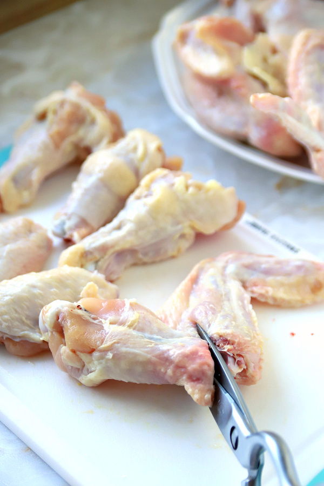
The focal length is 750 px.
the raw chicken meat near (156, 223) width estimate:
4.1 cm
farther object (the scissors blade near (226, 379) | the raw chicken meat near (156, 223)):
the raw chicken meat
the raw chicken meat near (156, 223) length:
9.7 cm
